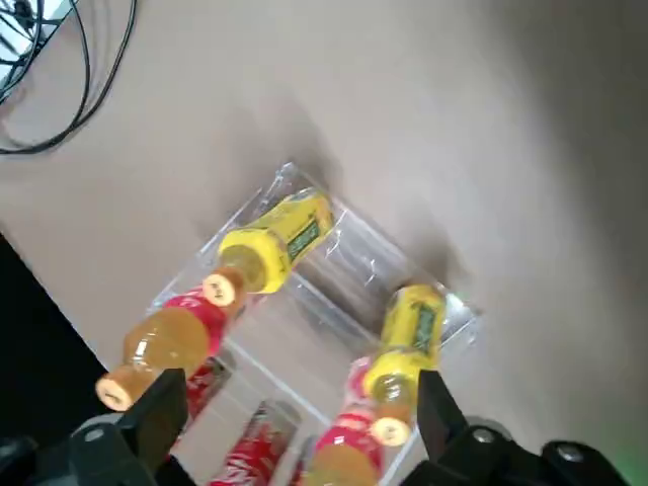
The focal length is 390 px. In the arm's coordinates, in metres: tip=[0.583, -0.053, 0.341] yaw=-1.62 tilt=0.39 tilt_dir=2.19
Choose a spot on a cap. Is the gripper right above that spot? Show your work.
Cap: pixel (123, 385)
Going straight down, the gripper lands at: (414, 192)
Error right in the picture ≈ -0.168 m
Error up in the picture ≈ -0.092 m
Picture right, in the arm's axes = (cos(yaw), sin(yaw)) = (cos(-1.62), sin(-1.62)) = (-0.049, -0.999)
Picture up, in the arm's axes = (-sin(yaw), cos(yaw)) = (0.999, -0.049)
Move = error right * picture right + error up * picture up = -0.168 * (-0.049, -0.999) + (-0.092) * (0.999, -0.049) = (-0.084, 0.172) m
Target = tip + move = (0.583, -0.053) + (-0.084, 0.172) = (0.499, 0.119) m
Length of the move = sqrt((-0.084)^2 + 0.172^2) = 0.191 m
Lined up (within 0.02 m)? 0.191 >= 0.02, so no
